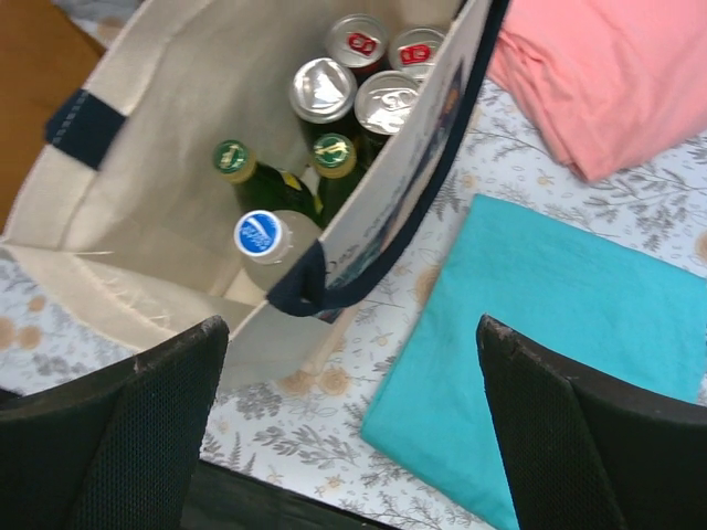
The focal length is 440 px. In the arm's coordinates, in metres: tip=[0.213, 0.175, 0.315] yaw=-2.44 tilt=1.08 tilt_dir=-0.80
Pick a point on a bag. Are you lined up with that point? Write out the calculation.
Bag: pixel (124, 218)
Spot straight below the gripper: (393, 348)
Offset right in the picture ≈ -0.163 m
Offset up in the picture ≈ 0.078 m
Picture right, in the arm's axes = (cos(yaw), sin(yaw)) = (cos(-2.44), sin(-2.44)) = (-0.764, -0.645)
Picture up, in the arm's axes = (-sin(yaw), cos(yaw)) = (0.645, -0.764)
Move = offset right · picture right + offset up · picture up = -0.163 · (-0.764, -0.645) + 0.078 · (0.645, -0.764) = (0.175, 0.046) m
New position = tip + move = (0.213, 0.175) + (0.175, 0.046) = (0.388, 0.221) m
Length of the move = √(0.175² + 0.046²) = 0.181 m
Lined up (within 0.02 m)? 0.181 ≥ 0.02, so no
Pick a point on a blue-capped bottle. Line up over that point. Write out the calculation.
Blue-capped bottle: pixel (271, 240)
Spot straight below the gripper: (393, 348)
Offset right in the picture ≈ -0.062 m
Offset up in the picture ≈ 0.058 m
Picture right, in the arm's axes = (cos(yaw), sin(yaw)) = (cos(-2.44), sin(-2.44)) = (-0.764, -0.645)
Picture up, in the arm's axes = (-sin(yaw), cos(yaw)) = (0.645, -0.764)
Move = offset right · picture right + offset up · picture up = -0.062 · (-0.764, -0.645) + 0.058 · (0.645, -0.764) = (0.085, -0.004) m
New position = tip + move = (0.213, 0.175) + (0.085, -0.004) = (0.298, 0.171) m
Length of the move = √(0.085² + (-0.004)²) = 0.085 m
Lined up before the move (within 0.02 m)? 0.085 ≥ 0.02, so no
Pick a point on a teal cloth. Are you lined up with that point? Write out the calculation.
Teal cloth: pixel (616, 309)
Spot straight below the gripper: (393, 348)
Offset right in the picture ≈ 0.205 m
Offset up in the picture ≈ 0.034 m
Picture right, in the arm's axes = (cos(yaw), sin(yaw)) = (cos(-2.44), sin(-2.44)) = (-0.764, -0.645)
Picture up, in the arm's axes = (-sin(yaw), cos(yaw)) = (0.645, -0.764)
Move = offset right · picture right + offset up · picture up = 0.205 · (-0.764, -0.645) + 0.034 · (0.645, -0.764) = (-0.135, -0.158) m
New position = tip + move = (0.213, 0.175) + (-0.135, -0.158) = (0.078, 0.017) m
Length of the move = √((-0.135)² + (-0.158)²) = 0.208 m
Lined up (within 0.02 m)? 0.208 ≥ 0.02, so no
